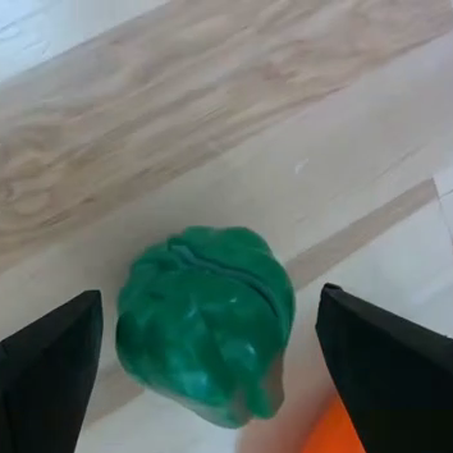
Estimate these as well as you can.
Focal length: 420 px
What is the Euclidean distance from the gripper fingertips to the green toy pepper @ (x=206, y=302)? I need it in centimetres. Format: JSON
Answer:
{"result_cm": 1.3}
